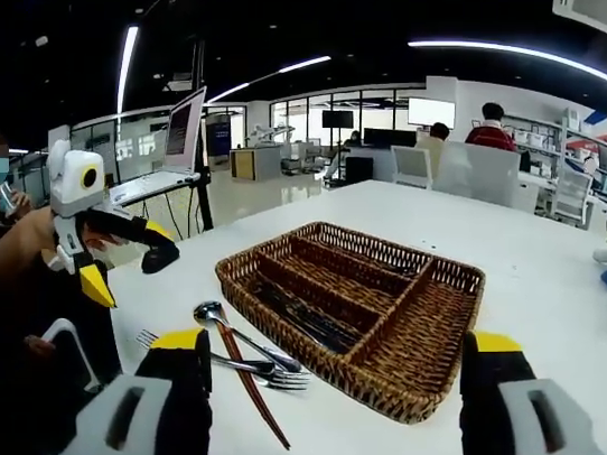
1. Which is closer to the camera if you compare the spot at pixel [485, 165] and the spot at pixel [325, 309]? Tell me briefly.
The spot at pixel [325, 309] is nearer.
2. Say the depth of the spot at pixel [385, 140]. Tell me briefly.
Around 392.3 centimetres.
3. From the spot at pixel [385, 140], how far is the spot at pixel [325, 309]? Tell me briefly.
Roughly 424.8 centimetres.
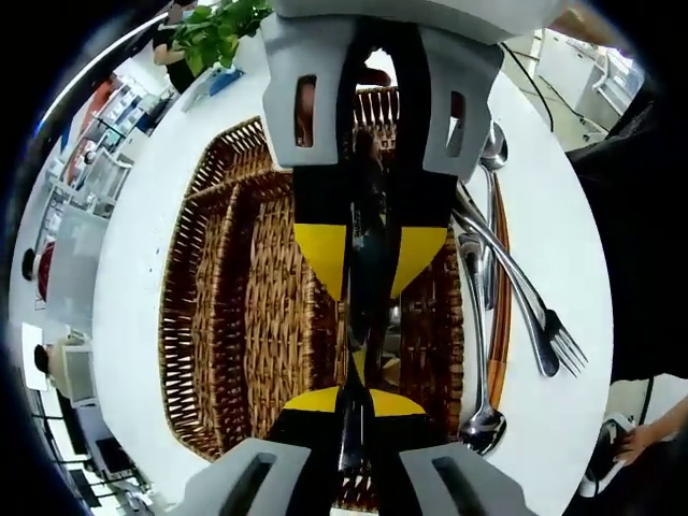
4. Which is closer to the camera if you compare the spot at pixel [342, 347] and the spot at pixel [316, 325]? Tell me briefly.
The spot at pixel [316, 325] is nearer.
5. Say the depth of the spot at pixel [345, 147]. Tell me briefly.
Around 7.4 centimetres.
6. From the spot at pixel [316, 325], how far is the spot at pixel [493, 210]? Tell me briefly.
Roughly 17.2 centimetres.
